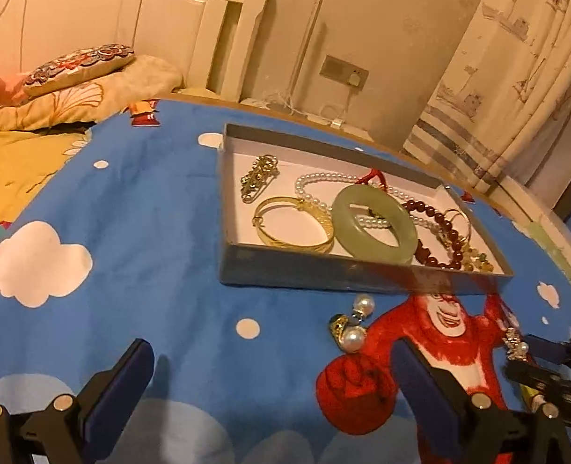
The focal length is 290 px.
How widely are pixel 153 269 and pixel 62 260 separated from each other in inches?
2.32

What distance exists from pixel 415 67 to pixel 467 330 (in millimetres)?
1115

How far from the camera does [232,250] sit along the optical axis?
0.470 ft

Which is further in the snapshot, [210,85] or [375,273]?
[210,85]

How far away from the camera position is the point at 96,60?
1.888ft

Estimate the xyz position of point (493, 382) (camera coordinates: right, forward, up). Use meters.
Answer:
(0.164, 0.158, -0.110)

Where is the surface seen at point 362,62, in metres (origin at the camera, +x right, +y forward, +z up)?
(0.297, 0.942, 0.653)

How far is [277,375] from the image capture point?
5.07 inches

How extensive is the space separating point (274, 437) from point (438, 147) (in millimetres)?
931

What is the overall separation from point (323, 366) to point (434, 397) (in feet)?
0.251

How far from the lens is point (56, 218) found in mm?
148

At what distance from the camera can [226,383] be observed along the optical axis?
0.118 meters

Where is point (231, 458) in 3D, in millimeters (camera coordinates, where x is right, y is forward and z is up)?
(-22, 91, -93)

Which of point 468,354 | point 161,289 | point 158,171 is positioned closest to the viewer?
point 161,289

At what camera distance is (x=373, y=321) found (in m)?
0.174

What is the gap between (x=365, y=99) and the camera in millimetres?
1037

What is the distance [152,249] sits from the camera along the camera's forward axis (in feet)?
0.533

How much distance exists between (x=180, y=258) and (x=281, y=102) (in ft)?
3.184

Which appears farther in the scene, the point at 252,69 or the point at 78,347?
the point at 252,69

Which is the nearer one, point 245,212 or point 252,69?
point 245,212

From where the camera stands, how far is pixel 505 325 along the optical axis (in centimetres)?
21.7

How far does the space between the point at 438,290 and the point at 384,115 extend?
105.7cm

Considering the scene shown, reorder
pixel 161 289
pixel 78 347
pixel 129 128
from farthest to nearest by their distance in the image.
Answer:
pixel 129 128
pixel 161 289
pixel 78 347
